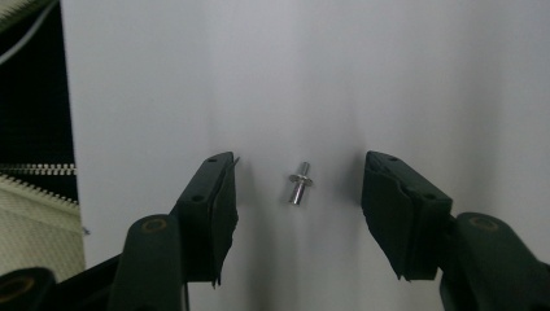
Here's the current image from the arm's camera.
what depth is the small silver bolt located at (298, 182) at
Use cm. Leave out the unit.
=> 10.8
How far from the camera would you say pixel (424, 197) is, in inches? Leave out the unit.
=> 2.5
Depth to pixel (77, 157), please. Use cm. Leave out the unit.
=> 10.9
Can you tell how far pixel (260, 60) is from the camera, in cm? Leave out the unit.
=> 10.4
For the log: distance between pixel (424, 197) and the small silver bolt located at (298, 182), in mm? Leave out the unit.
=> 51
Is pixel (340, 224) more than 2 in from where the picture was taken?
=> yes
